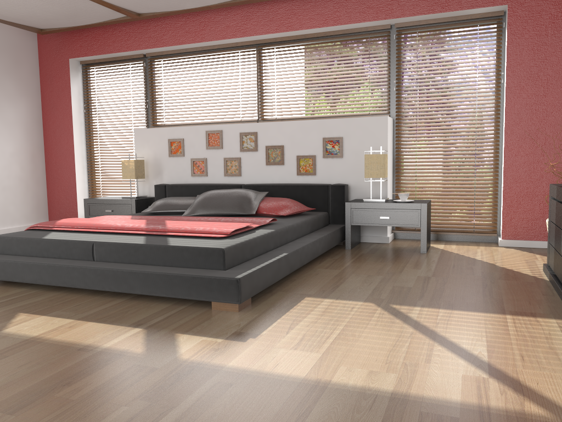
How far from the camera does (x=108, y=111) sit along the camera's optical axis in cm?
614

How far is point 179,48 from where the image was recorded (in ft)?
18.2

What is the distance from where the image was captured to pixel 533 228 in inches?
168

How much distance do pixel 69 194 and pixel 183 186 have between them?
6.25 ft

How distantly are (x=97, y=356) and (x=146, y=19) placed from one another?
455cm

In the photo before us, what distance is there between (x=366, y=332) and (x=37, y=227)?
8.68 feet

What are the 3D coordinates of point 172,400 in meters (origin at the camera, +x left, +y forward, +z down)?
(0.36, 1.61, 0.63)

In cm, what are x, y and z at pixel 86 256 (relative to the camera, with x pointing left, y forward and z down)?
(122, 306, 29)

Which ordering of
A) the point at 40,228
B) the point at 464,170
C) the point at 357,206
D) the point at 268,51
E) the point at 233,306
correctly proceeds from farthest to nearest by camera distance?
1. the point at 268,51
2. the point at 464,170
3. the point at 357,206
4. the point at 40,228
5. the point at 233,306

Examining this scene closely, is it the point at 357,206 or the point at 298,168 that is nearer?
the point at 357,206

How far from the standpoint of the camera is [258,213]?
4311 millimetres

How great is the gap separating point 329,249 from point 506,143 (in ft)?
6.06

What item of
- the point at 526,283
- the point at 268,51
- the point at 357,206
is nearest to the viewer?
the point at 526,283

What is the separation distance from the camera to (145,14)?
5181mm

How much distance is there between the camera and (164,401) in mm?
1603

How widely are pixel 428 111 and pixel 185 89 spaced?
273 cm

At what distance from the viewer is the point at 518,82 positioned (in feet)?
13.8

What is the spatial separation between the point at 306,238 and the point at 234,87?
2.42m

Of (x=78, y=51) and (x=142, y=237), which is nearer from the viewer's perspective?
(x=142, y=237)

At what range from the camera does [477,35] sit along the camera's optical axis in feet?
14.8

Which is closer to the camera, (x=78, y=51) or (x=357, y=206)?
(x=357, y=206)

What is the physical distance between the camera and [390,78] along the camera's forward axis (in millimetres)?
4807

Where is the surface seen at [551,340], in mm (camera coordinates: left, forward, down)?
(-1154, 2078, 554)
